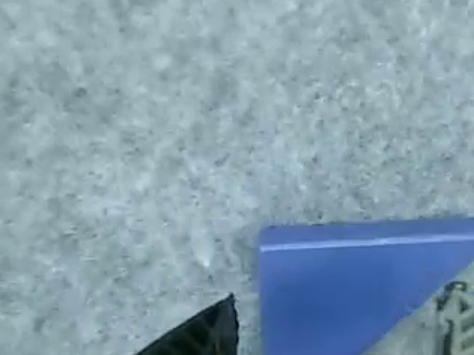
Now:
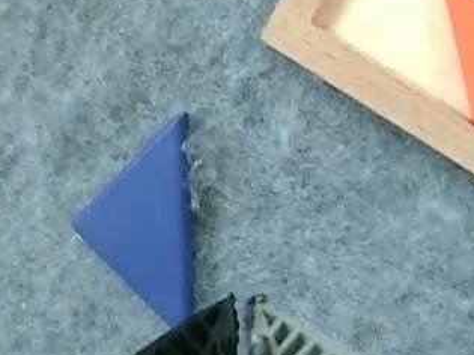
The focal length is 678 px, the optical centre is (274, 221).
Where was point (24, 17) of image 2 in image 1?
[192, 76]
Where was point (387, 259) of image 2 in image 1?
out of view
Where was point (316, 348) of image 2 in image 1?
on the gripper
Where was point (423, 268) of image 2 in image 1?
out of view
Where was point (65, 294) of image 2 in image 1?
out of view
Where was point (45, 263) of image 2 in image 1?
out of view
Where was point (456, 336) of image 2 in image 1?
out of view
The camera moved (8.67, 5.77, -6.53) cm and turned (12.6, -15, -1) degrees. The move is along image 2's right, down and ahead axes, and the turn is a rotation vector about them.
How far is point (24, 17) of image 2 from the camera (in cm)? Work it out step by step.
In image 1: (192, 76)
Lens distortion: small
Without the rotation = (192, 76) rotated by (-12.6, 15, 1) degrees = (372, 228)
Shift in x = 372 − 24 = 348 px
Pixels from centre = 372 − 274 = 98 px
Depth = (focal length × move right − pixels from centre × move ahead) ÷ shift = (678 × 8.67 − 98 × (-6.53)) ÷ 348 = (5878.26 − (-639.94)) ÷ 348 = 6518.2 ÷ 348 = 18.7 cm
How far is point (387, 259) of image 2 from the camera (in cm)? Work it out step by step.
In image 1: out of view, so can't triangulate
Depth ≈ 18.9 cm
